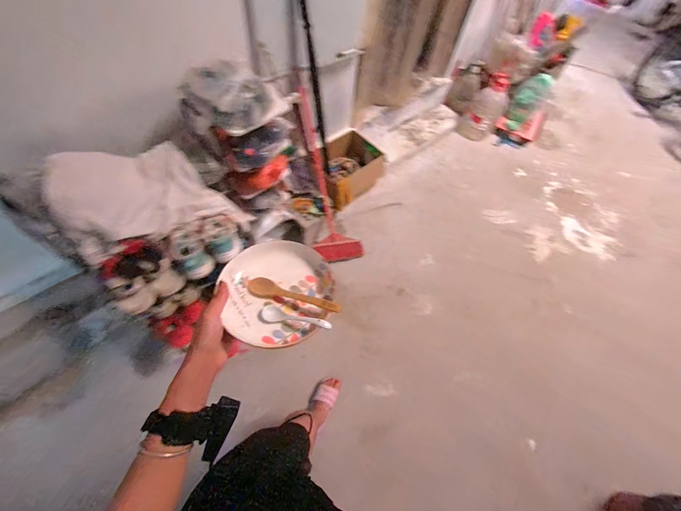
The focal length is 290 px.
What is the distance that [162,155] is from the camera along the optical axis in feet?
3.18

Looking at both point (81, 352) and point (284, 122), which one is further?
point (81, 352)

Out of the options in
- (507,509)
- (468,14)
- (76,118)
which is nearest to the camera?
(76,118)

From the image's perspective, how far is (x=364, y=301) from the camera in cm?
152.3

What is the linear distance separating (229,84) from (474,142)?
6.236ft

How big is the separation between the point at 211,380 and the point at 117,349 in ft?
4.38

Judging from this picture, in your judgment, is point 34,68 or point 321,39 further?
point 321,39

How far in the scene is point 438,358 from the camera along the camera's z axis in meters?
1.47

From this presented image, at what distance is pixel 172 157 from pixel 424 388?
56.85 inches

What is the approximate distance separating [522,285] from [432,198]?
0.79m

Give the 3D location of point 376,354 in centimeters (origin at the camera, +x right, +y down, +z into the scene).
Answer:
(18.1, 50.7, 146.9)

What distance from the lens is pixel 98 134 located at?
1.12 meters

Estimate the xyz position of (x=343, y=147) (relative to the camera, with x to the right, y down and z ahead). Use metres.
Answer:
(0.021, -0.643, 1.718)

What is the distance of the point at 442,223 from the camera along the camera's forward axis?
191.8 cm

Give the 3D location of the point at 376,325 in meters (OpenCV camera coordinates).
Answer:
(0.191, 0.367, 1.512)

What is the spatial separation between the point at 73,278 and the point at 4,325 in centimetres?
30.2

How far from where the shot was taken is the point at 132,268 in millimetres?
829

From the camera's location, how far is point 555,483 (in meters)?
1.26

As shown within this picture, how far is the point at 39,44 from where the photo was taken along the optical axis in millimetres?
791

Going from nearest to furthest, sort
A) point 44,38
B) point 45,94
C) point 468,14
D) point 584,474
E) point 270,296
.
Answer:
point 270,296, point 44,38, point 45,94, point 584,474, point 468,14

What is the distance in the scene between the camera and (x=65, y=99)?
3.107 feet

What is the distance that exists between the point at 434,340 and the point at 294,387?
0.74 meters

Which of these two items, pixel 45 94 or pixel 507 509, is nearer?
pixel 45 94
